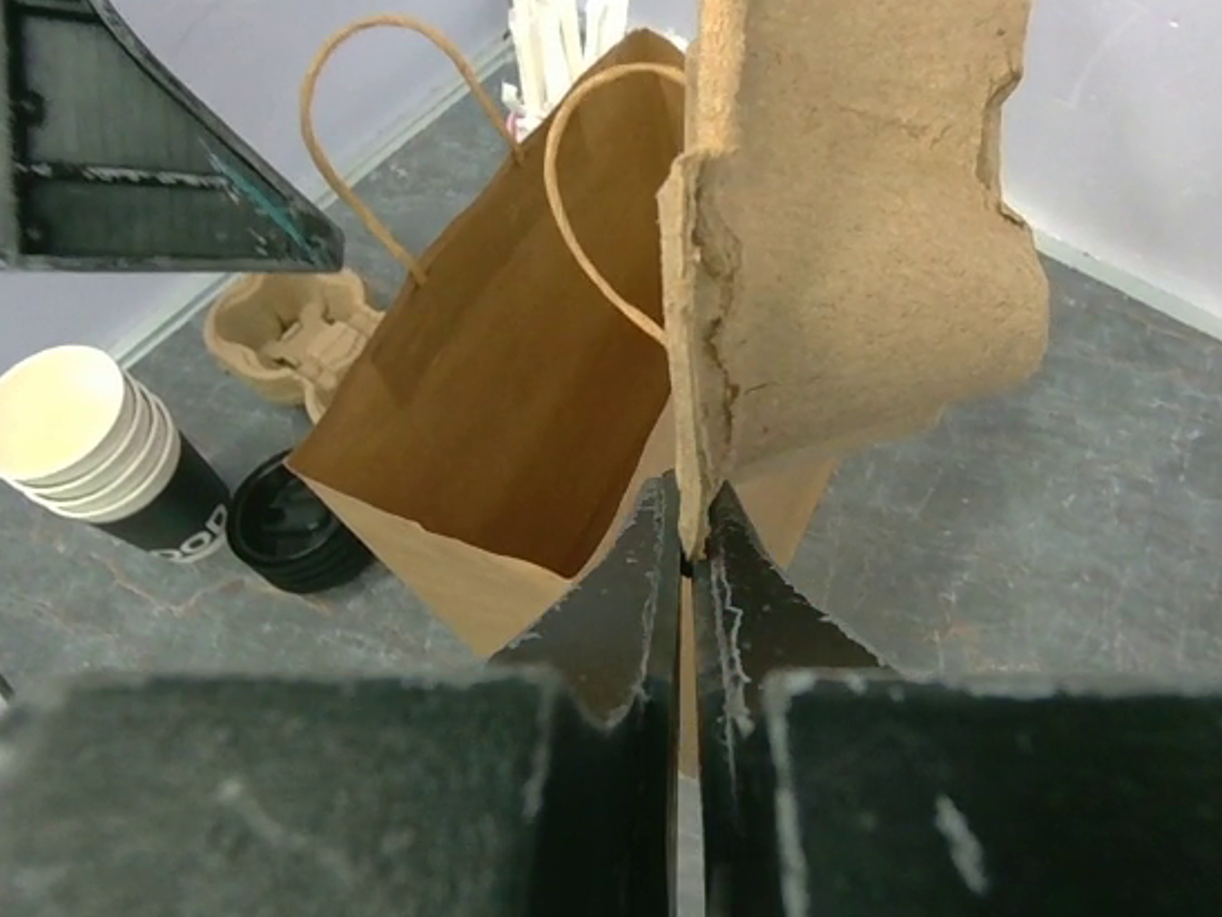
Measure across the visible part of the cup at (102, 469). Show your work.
Physical span ≈ 8.2 cm
Edges: (70, 518), (152, 395)
Apparent span = √((152 − 70)² + (518 − 395)²) = 148 px
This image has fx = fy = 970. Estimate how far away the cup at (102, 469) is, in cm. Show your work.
Depth = focal length × physical span ÷ apparent span = 970 × 8.2 ÷ 148 = 53.7 cm
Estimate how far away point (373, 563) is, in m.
0.651
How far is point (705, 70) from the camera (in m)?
0.094
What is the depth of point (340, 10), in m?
0.842
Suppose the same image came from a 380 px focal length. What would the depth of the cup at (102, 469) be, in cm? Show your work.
Depth = focal length × physical span ÷ apparent span = 380 × 8.2 ÷ 148 = 21.1 cm
